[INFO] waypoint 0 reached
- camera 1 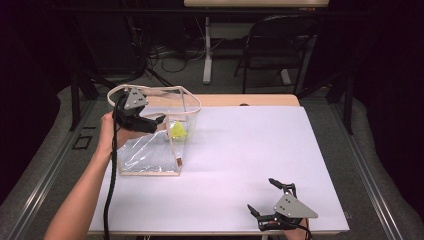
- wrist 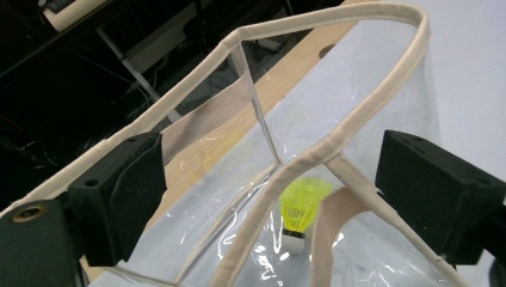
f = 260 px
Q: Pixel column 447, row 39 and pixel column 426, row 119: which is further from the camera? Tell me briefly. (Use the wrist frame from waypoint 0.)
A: Pixel column 447, row 39, by depth.
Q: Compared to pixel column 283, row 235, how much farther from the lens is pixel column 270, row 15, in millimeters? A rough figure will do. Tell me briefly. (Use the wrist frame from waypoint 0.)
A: 959 mm.
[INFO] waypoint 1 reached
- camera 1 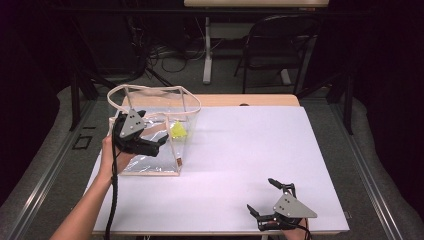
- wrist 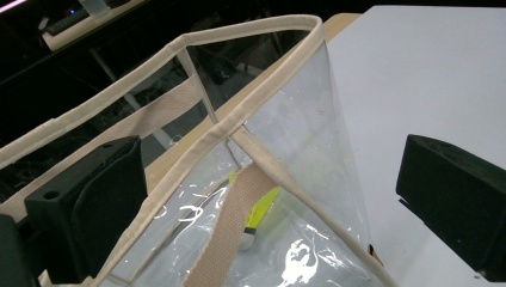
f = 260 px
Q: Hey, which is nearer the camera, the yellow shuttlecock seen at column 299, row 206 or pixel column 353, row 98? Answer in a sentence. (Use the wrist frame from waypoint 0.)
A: It looks like the yellow shuttlecock seen at column 299, row 206 is nearer.
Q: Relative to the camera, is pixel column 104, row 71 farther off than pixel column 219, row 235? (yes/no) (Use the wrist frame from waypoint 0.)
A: yes
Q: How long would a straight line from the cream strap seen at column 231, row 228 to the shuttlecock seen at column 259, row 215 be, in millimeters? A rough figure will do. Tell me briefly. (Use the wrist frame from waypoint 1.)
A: Just about 155 mm.
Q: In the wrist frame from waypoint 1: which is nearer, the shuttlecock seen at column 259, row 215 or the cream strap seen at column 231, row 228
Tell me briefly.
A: The cream strap, I think.
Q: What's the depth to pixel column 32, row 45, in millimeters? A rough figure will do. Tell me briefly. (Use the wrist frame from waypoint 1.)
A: Roughly 1160 mm from the viewpoint.
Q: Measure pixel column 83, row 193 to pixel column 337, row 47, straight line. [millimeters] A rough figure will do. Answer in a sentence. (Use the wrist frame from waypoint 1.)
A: The distance is about 533 mm.
